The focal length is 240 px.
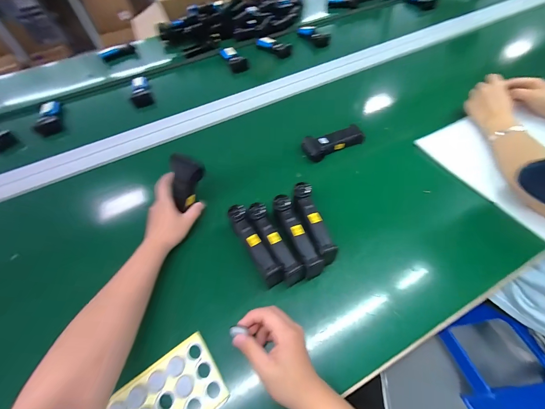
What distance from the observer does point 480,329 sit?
98.2cm

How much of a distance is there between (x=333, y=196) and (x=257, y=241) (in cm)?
25.9

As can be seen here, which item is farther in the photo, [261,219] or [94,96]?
[94,96]

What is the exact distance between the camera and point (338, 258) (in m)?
0.616

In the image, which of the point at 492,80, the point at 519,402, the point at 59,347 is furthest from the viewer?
the point at 519,402

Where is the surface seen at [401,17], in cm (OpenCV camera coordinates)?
(62.9, -90.5, 118.2)

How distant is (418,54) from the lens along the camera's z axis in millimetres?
1636

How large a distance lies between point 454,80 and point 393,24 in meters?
1.018

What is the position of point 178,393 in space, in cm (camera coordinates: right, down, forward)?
(-13.8, 28.0, 36.1)

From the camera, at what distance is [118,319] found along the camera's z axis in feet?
1.096

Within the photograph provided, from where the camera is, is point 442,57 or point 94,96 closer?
point 94,96

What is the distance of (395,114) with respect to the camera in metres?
1.982

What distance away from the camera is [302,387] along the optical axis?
31.0cm

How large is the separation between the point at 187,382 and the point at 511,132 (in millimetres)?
765

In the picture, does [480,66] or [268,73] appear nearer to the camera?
[268,73]

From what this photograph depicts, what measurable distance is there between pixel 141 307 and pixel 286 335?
0.761 feet

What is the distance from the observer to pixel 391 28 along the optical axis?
47.42 inches

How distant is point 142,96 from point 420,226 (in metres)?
0.947

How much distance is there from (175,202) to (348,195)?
0.393m

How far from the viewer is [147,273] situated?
406mm

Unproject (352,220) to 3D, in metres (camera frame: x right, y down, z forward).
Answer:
(0.197, 0.040, 0.599)

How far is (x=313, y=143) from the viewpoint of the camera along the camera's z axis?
60.6 centimetres

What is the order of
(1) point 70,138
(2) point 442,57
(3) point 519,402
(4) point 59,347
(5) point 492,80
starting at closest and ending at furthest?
(4) point 59,347 < (5) point 492,80 < (3) point 519,402 < (1) point 70,138 < (2) point 442,57
